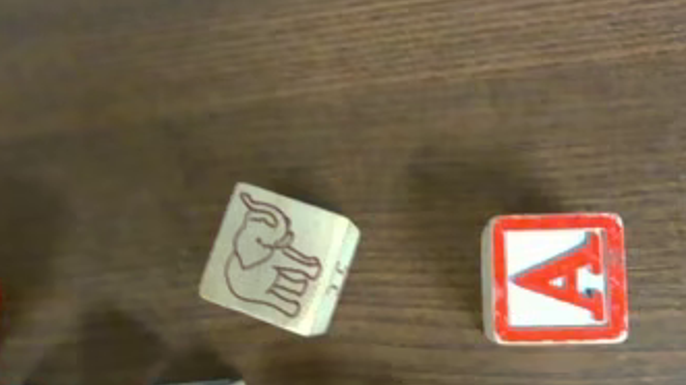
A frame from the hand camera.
By what amount is the surface at 185,114 deeper than the surface at 529,284?
The surface at 185,114 is 5.3 centimeters farther back.
Estimate the camera's range to the surface at 141,203.
Depth: 20.5 centimeters.
the depth at the surface at 59,278?
Looks like 20.4 centimeters.
Can you tell how far the surface at 94,377 is from the camera?
Approximately 19.7 centimeters.
